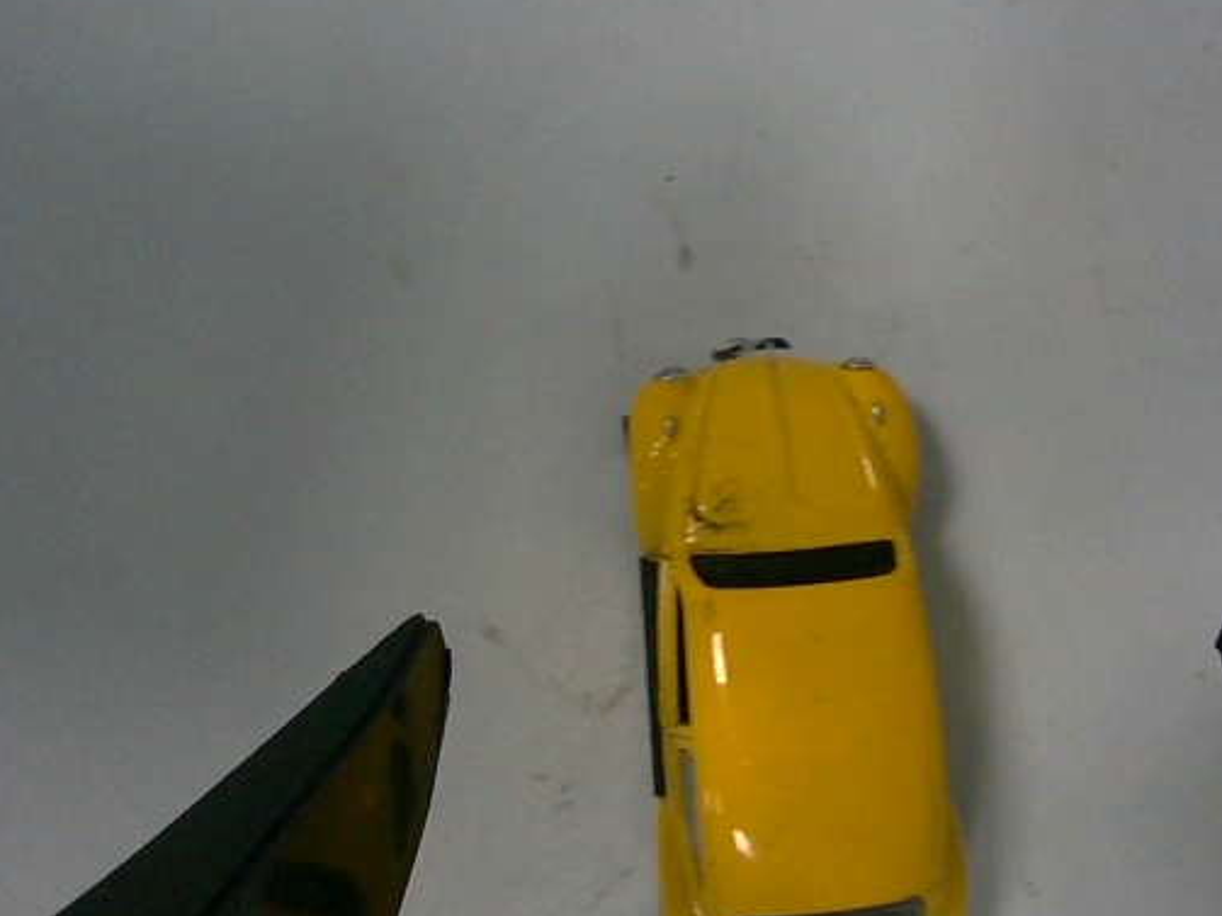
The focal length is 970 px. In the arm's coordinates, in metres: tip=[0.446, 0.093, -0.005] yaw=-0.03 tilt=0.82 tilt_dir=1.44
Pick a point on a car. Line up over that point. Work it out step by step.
Car: at (810, 858)
Where the gripper would land: (746, 639)
Error right in the picture ~ 0.008 m
Error up in the picture ~ -0.027 m
Picture right, in the arm's axes = (cos(yaw), sin(yaw)) = (cos(-0.03), sin(-0.03)) = (1.000, -0.030)
Picture up, in the arm's axes = (-sin(yaw), cos(yaw)) = (0.030, 1.000)
Move = error right * picture right + error up * picture up = 0.008 * (1.000, -0.030) + (-0.027) * (0.030, 1.000) = (0.007, -0.027) m
Target = tip + move = (0.446, 0.093) + (0.007, -0.027) = (0.453, 0.066) m
Distance to move = sqrt(0.007**2 + (-0.027)**2) = 0.028 m
Lined up before the move (within 0.02 m)? 0.028 >= 0.02, so no
